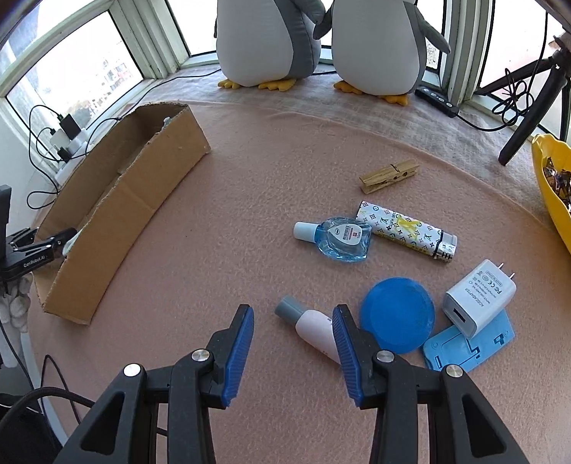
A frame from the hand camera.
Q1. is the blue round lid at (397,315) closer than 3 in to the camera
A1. No

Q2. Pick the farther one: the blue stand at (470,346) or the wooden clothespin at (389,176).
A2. The wooden clothespin lies farther out.

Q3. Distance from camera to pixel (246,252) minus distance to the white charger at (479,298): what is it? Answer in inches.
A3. Roughly 3.1 in farther from the camera.

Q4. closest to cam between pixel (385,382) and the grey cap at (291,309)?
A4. pixel (385,382)

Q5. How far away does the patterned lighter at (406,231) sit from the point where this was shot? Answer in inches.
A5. Looks like 6.1 in.

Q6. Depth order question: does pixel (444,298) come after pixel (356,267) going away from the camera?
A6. No

